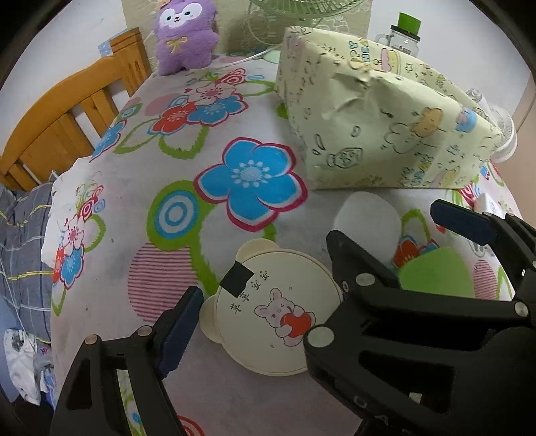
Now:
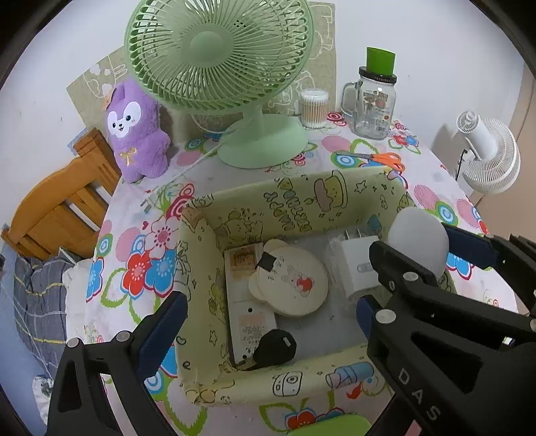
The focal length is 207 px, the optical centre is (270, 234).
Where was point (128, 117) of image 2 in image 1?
[187, 13]
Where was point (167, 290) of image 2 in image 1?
[219, 121]
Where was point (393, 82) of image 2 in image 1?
[417, 40]
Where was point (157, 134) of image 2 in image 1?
[210, 32]
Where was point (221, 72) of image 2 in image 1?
out of view
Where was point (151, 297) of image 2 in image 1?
[196, 129]
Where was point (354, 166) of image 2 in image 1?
hidden
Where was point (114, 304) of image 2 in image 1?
[134, 147]
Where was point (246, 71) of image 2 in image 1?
out of view
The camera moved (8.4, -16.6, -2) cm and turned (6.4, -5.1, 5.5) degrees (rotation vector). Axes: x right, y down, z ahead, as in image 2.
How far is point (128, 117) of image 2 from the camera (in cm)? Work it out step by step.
Match in image 1: (187, 13)
Lens distortion: too large to triangulate
Estimated depth ≈ 26.6 cm
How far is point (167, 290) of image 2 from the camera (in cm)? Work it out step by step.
Match in image 1: (219, 121)
Lens distortion: too large to triangulate
Estimated depth ≈ 23.2 cm
